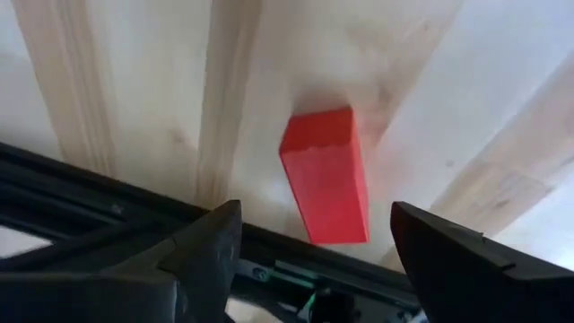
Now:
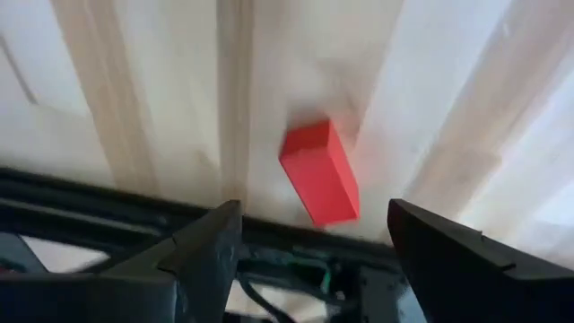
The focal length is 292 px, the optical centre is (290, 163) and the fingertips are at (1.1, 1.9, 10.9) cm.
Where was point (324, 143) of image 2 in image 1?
[340, 137]
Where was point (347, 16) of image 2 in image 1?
out of view
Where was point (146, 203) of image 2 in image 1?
[101, 185]
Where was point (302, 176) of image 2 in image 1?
[307, 178]
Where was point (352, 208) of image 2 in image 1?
[363, 226]
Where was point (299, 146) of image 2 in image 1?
[306, 137]
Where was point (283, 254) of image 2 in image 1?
[263, 268]
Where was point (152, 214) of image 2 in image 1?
[104, 200]
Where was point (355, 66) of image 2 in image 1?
[399, 43]
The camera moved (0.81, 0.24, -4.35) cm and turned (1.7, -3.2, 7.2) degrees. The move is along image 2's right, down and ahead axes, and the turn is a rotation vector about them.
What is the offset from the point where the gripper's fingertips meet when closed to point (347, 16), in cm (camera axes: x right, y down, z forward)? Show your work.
Same point in image 1: out of view, so can't triangulate
Estimated depth ≈ 13.7 cm
Right of the camera = (x - centre x) × depth / focal length = (347 - 290) × 13.7 / 292 = 2.7 cm
Down from the camera = (y - centre y) × depth / focal length = (16 - 163) × 13.7 / 292 = -6.9 cm
Offset = (right, down, depth) - fingertips = (2.7, -6.9, 13.7) - (1.1, 1.9, 10.9) = (1.6, -8.8, 2.8) cm
Between the fingers? no
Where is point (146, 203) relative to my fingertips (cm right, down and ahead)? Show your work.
Same point in image 1: (101, 185)
Lens distortion: small
With the camera's turn undone = (101, 185) rotated by (-1.7, 3.2, -7.2) degrees = (127, 215)
Parallax in x = 127 - 146 = -19 px
Pixels from centre = 127 - 290 = -163 px
Depth = (focal length × move right - pixels from centre × move ahead) / parallax = (292 × 0.81 - (-163) × (-4.35)) / (-19) = (236.52 - 709.05) / (-19) = -472.53 / (-19) = 24.9 cm
Right of the camera ≈ -12.4 cm
Down from the camera ≈ 3.4 cm
Offset = (right, down, depth) - fingertips = (-12.4, 3.4, 24.9) - (1.1, 1.9, 10.9) = (-13.5, 1.5, 14.0) cm
Between the fingers? no
